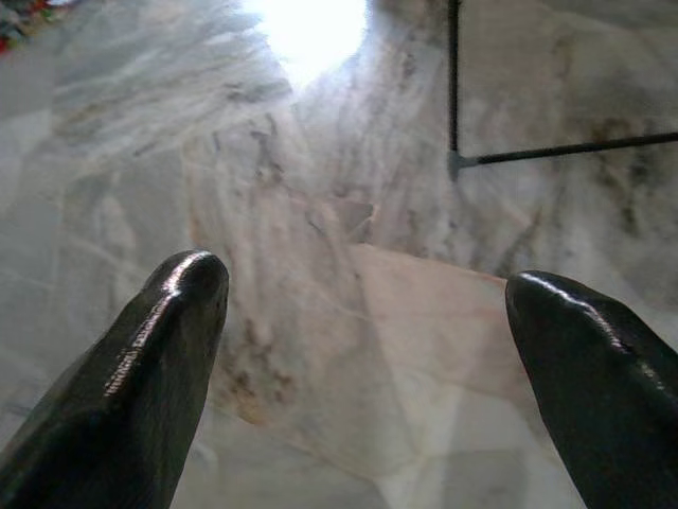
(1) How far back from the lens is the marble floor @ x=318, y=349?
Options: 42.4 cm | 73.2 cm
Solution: 73.2 cm
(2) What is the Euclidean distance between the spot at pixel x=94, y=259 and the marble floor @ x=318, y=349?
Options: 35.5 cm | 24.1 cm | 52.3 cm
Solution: 52.3 cm
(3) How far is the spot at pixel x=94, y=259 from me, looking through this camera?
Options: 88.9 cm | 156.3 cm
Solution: 88.9 cm
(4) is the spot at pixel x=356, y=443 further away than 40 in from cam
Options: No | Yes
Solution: No
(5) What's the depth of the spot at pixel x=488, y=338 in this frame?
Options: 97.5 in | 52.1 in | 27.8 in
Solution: 27.8 in
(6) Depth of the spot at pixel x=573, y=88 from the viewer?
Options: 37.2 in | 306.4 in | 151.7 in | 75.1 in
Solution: 37.2 in
